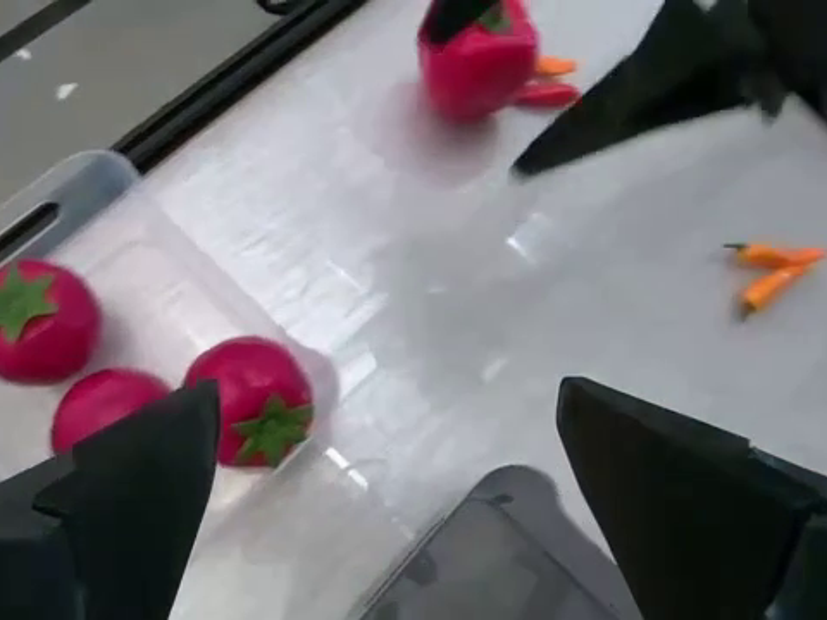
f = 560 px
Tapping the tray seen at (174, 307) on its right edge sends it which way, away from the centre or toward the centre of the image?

Away from the centre

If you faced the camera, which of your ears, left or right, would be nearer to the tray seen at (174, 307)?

Right

